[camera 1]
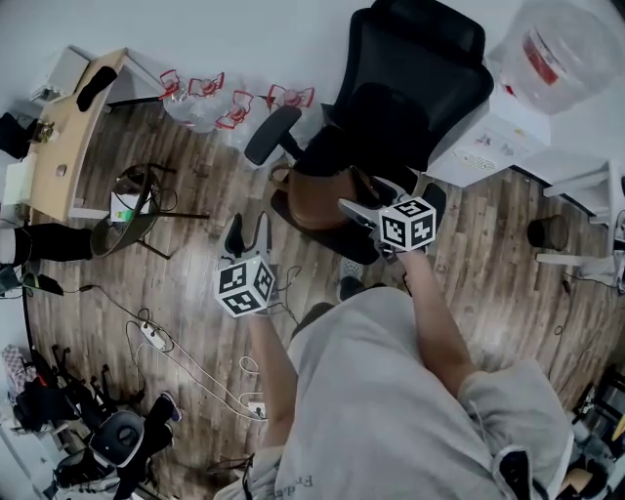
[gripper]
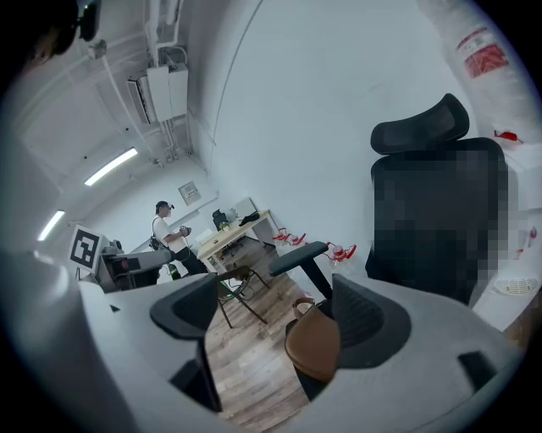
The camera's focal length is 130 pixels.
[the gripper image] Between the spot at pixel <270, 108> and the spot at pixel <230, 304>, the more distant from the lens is the spot at pixel <230, 304>.
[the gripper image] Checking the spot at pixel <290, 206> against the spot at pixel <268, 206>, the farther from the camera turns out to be the spot at pixel <268, 206>.
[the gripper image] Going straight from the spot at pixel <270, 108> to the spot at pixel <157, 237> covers 1.93 m.
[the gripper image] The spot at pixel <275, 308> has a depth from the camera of 1.05 m.
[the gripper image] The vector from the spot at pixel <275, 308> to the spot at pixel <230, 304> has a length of 0.67 m.
